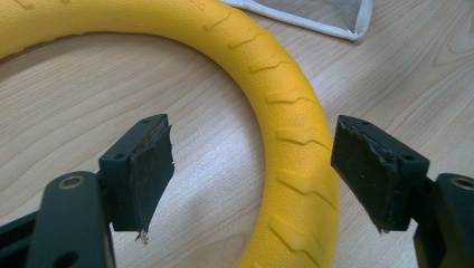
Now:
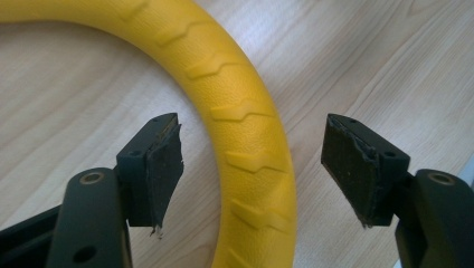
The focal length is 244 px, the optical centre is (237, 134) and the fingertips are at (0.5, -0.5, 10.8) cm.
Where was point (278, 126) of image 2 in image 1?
[323, 113]
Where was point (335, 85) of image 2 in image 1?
[370, 110]
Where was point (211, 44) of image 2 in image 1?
[272, 48]
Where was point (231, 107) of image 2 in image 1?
[286, 92]
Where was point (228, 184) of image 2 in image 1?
[276, 157]
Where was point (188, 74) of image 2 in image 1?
[250, 68]
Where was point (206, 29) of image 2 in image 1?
[268, 38]
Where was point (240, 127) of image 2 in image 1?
[292, 107]
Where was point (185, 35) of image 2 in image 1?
[252, 40]
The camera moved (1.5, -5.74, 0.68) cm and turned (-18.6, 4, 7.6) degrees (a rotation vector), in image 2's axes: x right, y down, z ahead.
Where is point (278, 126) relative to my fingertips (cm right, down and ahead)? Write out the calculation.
In image 1: (323, 113)
Lens distortion: small
With the camera's turn undone = (323, 113) rotated by (18.6, -4, -7.6) degrees = (302, 18)
Disparity in y = 18 - 126 = -108 px
Pixels from centre = 18 - 134 = -116 px
Depth = (focal length × move down - pixels from centre × move ahead) / disparity = (244 × (-5.74) - (-116) × 0.68) / (-108) = (-1400.56 - (-78.88)) / (-108) = -1321.68 / (-108) = 12.2 cm
Right of the camera = (x - centre x) × depth / focal length = (278 - 237) × 12.2 / 244 = 2.0 cm
Down from the camera = (y - centre y) × depth / focal length = (126 - 134) × 12.2 / 244 = -0.4 cm
From the fingertips = (right, down, depth) - fingertips = (2.0, -0.4, 12.2) - (0.5, -0.5, 10.8) = (1.5, 0.1, 1.4) cm
Between the fingers? maybe
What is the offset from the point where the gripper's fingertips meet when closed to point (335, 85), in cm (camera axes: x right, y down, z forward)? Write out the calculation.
In image 1: (370, 110)
Lens distortion: small
With the camera's turn undone = (370, 110) rotated by (18.6, -4, -7.6) degrees = (351, 9)
Disparity in y = 9 - 85 = -76 px
Pixels from centre = 9 - 134 = -125 px
Depth = (focal length × move down - pixels from centre × move ahead) / disparity = (244 × (-5.74) - (-125) × 0.68) / (-76) = (-1400.56 - (-85)) / (-76) = -1315.56 / (-76) = 17.3 cm
Right of the camera = (x - centre x) × depth / focal length = (335 - 237) × 17.3 / 244 = 6.9 cm
Down from the camera = (y - centre y) × depth / focal length = (85 - 134) × 17.3 / 244 = -3.5 cm
From the fingertips = (right, down, depth) - fingertips = (6.9, -3.5, 17.3) - (0.5, -0.5, 10.8) = (6.4, -3.0, 6.5) cm
Between the fingers? no
